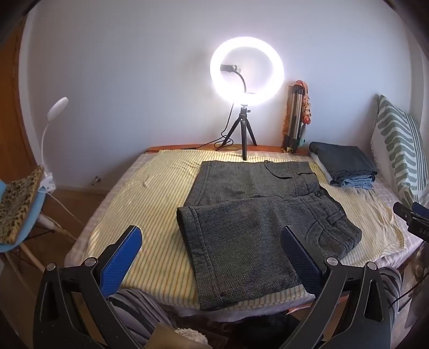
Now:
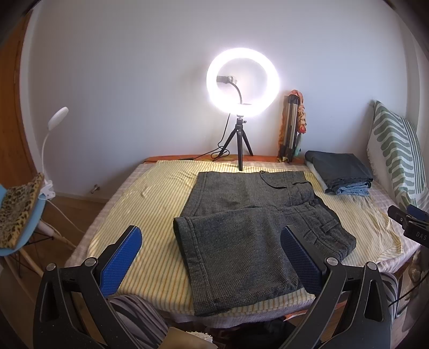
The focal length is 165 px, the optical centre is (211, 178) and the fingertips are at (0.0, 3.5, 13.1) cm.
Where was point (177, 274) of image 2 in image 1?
[181, 266]
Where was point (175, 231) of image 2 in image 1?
[179, 221]
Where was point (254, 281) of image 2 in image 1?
[261, 273]
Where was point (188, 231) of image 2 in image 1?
[192, 221]
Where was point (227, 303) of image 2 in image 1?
[234, 297]
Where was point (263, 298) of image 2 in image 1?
[270, 291]
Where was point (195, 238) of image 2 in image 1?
[199, 228]
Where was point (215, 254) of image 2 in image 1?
[220, 244]
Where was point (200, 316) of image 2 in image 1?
[205, 310]
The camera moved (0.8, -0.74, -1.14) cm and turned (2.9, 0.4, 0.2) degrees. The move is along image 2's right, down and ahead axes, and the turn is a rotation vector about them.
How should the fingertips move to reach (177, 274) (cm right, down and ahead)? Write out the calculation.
Same point in image 1: (181, 266)
Lens distortion: too large to triangulate
Depth: about 26.8 cm
Right of the camera: about -6.5 cm
Down from the camera: about 18.0 cm
Offset = (right, down, depth) - fingertips = (-6.5, 18.0, 26.8) - (0.0, 3.5, 13.1) = (-6.5, 14.5, 13.7) cm
Between the fingers? no
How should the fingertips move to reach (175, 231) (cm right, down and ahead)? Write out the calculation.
Same point in image 1: (179, 221)
Lens distortion: small
Corrected for the turn = (179, 221) rotated by (-2.9, -0.4, -0.2) degrees = (177, 230)
Disparity in x = 177 - 175 = 2 px, too small to triangulate
Depth: about 33.5 cm
Right of the camera: about -7.7 cm
Down from the camera: about 11.3 cm
Offset = (right, down, depth) - fingertips = (-7.7, 11.3, 33.5) - (0.0, 3.5, 13.1) = (-7.7, 7.8, 20.4) cm
Between the fingers? no
